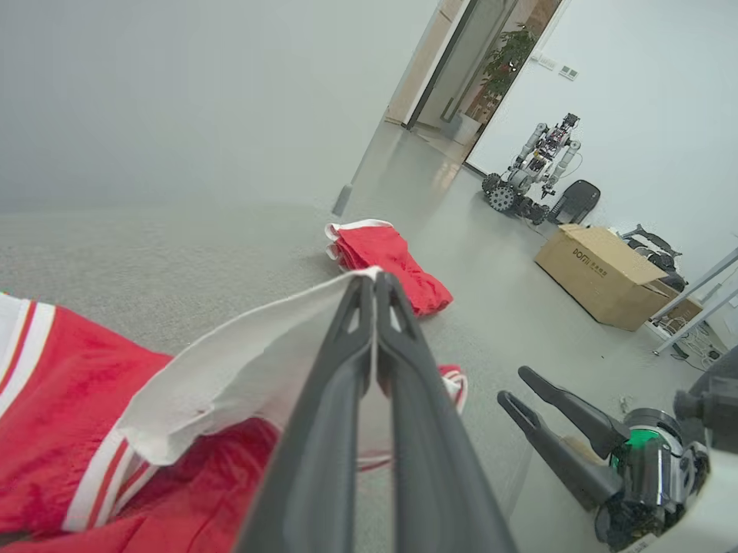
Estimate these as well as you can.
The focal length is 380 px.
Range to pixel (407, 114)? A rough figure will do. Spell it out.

Four hundred fifty centimetres

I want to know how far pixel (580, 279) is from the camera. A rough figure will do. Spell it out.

Two hundred thirty-nine centimetres

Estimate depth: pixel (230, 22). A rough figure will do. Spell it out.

Sixty-three centimetres

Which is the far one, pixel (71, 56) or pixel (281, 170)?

Pixel (281, 170)

